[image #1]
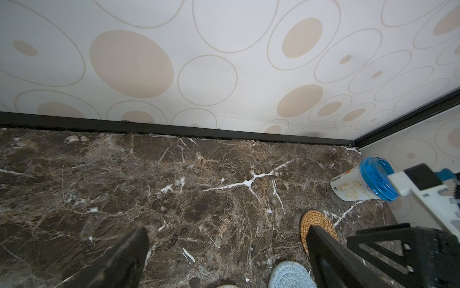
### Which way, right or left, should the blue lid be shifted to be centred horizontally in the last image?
left

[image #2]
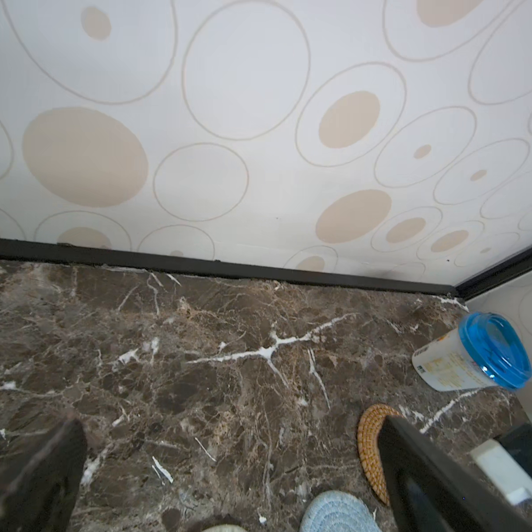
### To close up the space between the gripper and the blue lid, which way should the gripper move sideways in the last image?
right

